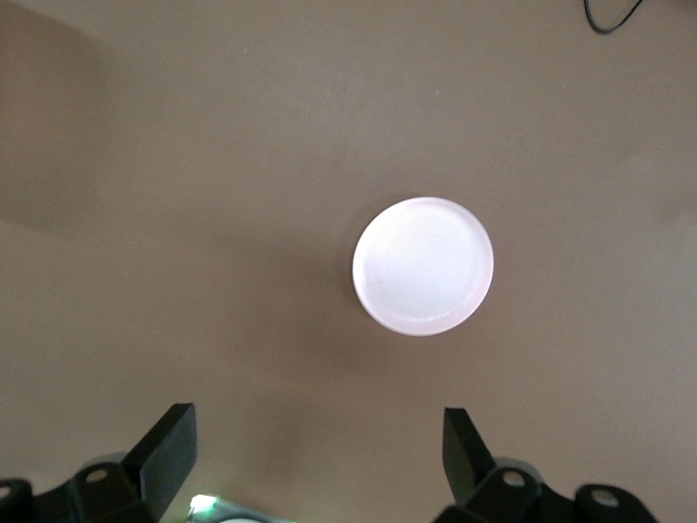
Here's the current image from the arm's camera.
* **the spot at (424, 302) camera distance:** 57.5 cm
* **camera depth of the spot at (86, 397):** 59.2 cm
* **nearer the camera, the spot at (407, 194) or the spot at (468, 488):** the spot at (468, 488)
